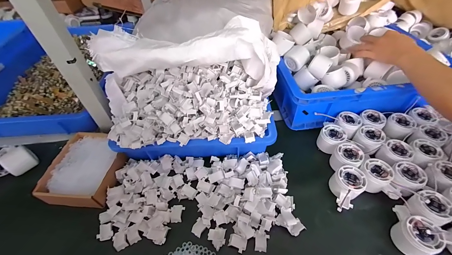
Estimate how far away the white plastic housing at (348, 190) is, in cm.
43.5
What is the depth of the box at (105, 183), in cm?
48.4
